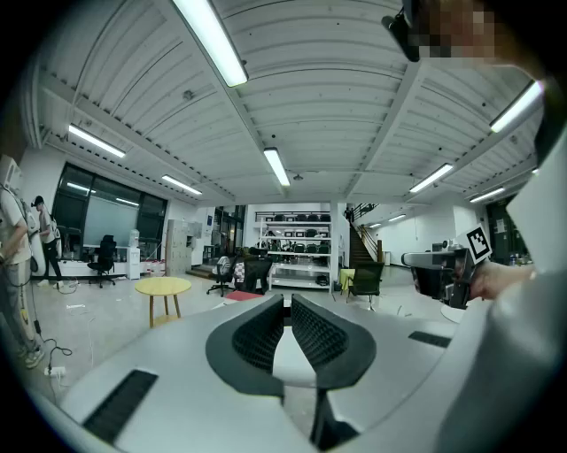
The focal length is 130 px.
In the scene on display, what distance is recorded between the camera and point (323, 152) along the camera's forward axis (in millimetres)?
2216

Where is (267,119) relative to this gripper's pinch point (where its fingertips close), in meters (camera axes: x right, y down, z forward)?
(-0.251, -1.579, 1.443)

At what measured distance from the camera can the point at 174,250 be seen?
11.731ft

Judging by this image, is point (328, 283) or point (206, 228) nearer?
point (328, 283)

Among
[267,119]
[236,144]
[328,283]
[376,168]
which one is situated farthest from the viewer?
[328,283]

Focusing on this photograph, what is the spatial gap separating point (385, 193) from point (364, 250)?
2424mm

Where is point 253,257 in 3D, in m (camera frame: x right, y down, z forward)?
(-0.503, 0.463, 2.071)

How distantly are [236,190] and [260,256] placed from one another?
2839 millimetres

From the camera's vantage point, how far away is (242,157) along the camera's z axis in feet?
7.92

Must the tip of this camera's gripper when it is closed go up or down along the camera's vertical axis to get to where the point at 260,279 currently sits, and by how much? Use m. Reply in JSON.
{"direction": "down", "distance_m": 0.800}

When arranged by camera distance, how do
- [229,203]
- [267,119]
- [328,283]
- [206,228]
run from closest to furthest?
[267,119], [328,283], [229,203], [206,228]

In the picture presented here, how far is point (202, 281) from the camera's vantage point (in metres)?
3.38

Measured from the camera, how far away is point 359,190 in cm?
359.9

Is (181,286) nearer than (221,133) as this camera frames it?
Yes

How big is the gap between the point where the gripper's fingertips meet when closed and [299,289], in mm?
3719

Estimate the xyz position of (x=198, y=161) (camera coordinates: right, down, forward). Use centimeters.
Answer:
(-188.6, -145.7, 244.2)

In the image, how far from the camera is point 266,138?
1934mm

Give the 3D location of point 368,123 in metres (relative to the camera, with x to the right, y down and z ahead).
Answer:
(1.181, -1.487, 1.421)

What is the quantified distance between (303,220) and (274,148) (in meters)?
2.27

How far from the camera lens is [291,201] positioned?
13.795 feet

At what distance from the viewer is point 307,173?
117.78 inches

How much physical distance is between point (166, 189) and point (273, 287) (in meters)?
4.72

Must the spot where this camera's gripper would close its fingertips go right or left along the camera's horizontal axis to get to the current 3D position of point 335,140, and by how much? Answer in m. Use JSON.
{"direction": "right", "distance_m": 0.804}

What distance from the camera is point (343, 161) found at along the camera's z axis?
2.40m

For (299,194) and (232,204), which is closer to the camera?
(299,194)

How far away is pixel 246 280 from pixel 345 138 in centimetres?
279.3

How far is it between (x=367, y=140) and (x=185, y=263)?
598.9 centimetres
